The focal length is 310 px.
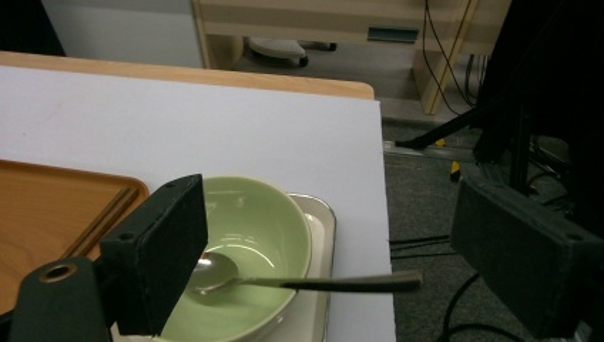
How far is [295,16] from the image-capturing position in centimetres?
136.9

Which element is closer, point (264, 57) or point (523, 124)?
point (523, 124)

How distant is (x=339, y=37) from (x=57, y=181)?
1324 millimetres

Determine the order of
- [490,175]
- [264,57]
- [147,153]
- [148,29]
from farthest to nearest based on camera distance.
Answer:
[264,57] → [148,29] → [490,175] → [147,153]

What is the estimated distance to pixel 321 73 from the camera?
1880 mm

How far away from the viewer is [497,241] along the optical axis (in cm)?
7.6

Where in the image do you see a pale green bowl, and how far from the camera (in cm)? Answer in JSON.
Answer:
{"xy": [250, 235], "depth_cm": 24.7}

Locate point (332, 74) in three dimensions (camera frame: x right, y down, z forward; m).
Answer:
(0.191, -0.579, 1.862)

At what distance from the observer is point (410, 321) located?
818 mm

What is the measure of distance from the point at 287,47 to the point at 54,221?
1.818 meters

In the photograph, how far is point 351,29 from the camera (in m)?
1.368

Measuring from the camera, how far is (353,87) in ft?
1.714

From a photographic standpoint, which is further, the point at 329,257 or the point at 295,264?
the point at 329,257

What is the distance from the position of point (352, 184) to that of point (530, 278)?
25.5cm

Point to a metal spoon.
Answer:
[314, 282]

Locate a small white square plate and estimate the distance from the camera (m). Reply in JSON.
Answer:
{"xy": [324, 214], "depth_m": 0.280}

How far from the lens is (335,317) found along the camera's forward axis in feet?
0.725

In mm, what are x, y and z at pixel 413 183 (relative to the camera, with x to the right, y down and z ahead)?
(439, 48, 1201)

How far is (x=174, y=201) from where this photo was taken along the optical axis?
0.255 feet

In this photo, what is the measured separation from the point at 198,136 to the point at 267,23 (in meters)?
1.212
